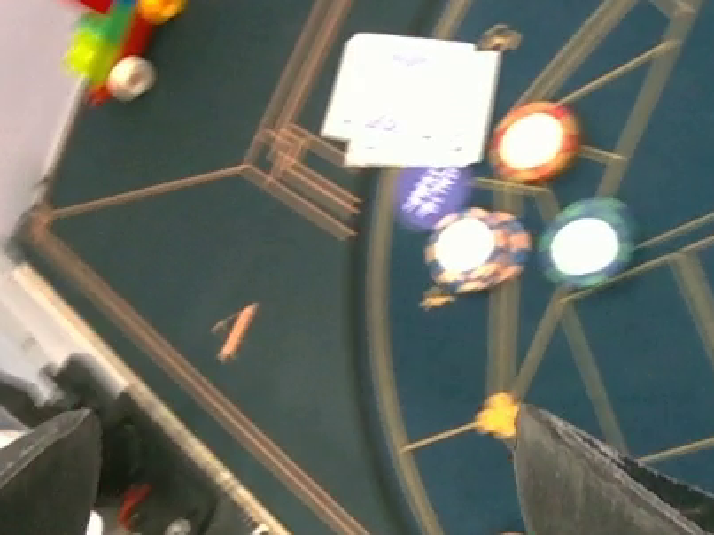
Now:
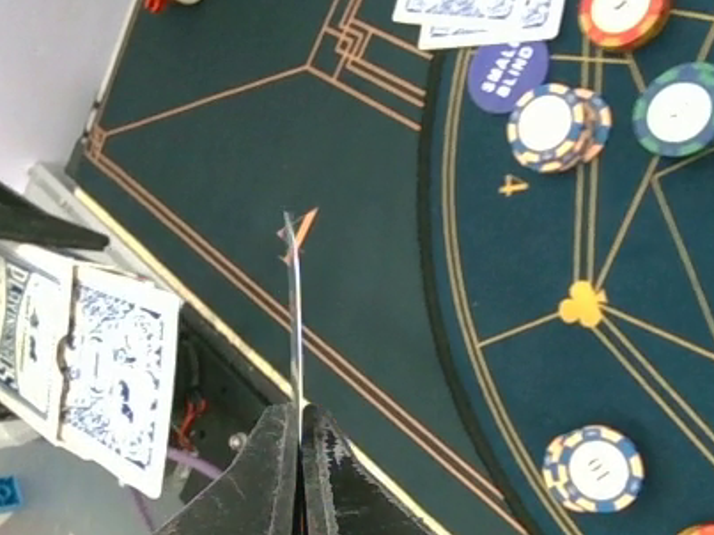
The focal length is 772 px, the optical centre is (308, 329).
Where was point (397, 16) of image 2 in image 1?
[327, 130]
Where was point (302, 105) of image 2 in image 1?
[241, 202]
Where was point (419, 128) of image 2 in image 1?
[353, 233]
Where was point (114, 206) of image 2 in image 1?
[60, 283]
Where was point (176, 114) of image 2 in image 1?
[120, 200]
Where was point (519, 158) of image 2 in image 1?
[437, 278]
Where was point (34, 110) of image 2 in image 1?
out of view
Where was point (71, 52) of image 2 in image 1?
[18, 131]
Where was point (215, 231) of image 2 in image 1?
[157, 318]
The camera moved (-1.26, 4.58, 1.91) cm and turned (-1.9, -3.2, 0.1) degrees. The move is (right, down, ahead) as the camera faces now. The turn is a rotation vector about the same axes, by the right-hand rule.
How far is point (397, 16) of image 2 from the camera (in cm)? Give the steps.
In image 1: (327, 130)
Lens distortion: small
Corrected for the turn = (327, 130) rotated by (1.9, 3.2, -0.1) degrees = (370, 102)
Shift in y = 102 − 16 = 86 px
Pixels from centre = 102 − 329 = -227 px
Depth = (focal length × move down − pixels from centre × move ahead) ÷ shift = (772 × 4.58 − (-227) × 1.91) ÷ 86 = (3535.76 − (-433.57)) ÷ 86 = 3969.33 ÷ 86 = 46.2 cm
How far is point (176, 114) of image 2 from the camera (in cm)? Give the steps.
In image 1: (120, 200)
Lens distortion: small
Corrected for the turn = (120, 200) rotated by (1.9, 3.2, -0.1) degrees = (164, 176)
Shift in y = 176 − 114 = 62 px
Pixels from centre = 176 − 329 = -153 px
Depth = (focal length × move down − pixels from centre × move ahead) ÷ shift = (772 × 4.58 − (-153) × 1.91) ÷ 62 = (3535.76 − (-292.23)) ÷ 62 = 3827.99 ÷ 62 = 61.7 cm
